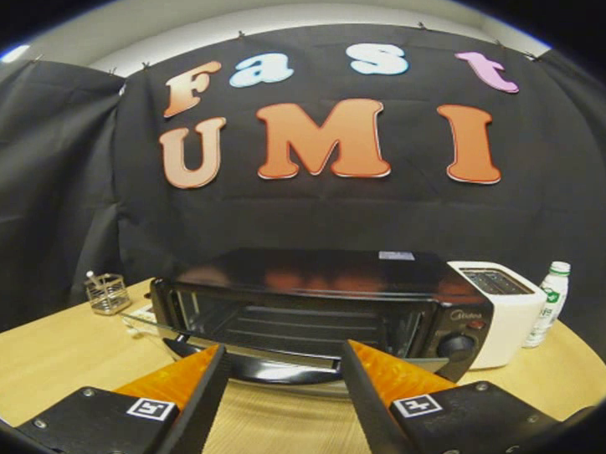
Let me know the depth of the white toaster at pixel (500, 310).
a: 15.0 in
b: 10.7 in
c: 29.4 in
d: 21.0 in
b

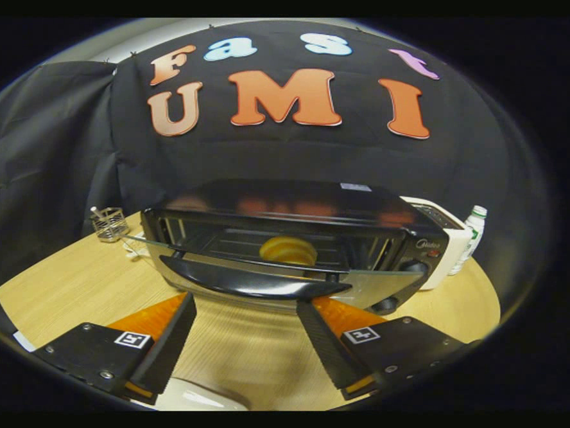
Let me know the depth of the surface at (285, 338).
a: 5.9 in
b: 3.7 in
c: 9.3 in
d: 2.4 in
c

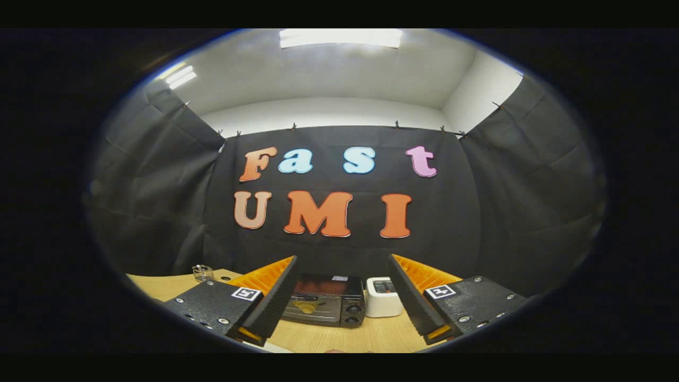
Let me know the depth of the surface at (275, 149).
a: 39.4 in
b: 8.4 in
c: 23.5 in
d: 14.1 in
a

